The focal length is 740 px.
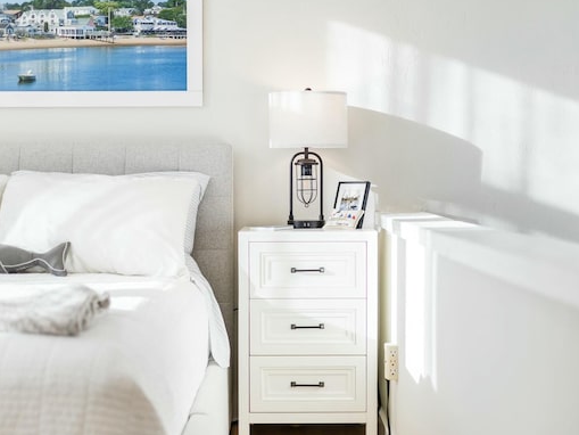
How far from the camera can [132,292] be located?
214 centimetres

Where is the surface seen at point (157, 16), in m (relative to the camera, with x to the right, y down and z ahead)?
(-0.57, -0.86, 3.17)

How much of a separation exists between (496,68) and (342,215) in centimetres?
94

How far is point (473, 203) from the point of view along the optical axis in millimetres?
3136

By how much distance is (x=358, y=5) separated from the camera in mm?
3122

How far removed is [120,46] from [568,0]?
1.93 m

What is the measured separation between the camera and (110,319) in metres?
1.72

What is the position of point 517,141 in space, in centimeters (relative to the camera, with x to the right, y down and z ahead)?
(97, -32, 314)

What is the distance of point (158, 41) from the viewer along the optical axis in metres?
3.18

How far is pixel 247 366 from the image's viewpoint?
9.19 ft

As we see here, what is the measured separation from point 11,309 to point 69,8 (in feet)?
6.48

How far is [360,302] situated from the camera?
2791 millimetres

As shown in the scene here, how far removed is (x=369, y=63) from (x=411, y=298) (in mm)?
1238

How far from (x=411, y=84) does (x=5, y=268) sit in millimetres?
1772

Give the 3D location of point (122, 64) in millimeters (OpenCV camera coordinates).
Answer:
(-724, -663, 3189)

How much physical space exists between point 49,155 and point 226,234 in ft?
2.66

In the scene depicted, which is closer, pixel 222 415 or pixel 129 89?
pixel 222 415

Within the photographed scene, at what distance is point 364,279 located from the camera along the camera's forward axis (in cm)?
279

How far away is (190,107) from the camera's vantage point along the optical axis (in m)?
3.15

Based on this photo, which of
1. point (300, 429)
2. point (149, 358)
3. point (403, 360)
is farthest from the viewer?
point (300, 429)

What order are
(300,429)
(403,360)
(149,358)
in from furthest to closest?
(300,429) → (403,360) → (149,358)

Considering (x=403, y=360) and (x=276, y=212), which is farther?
(x=276, y=212)
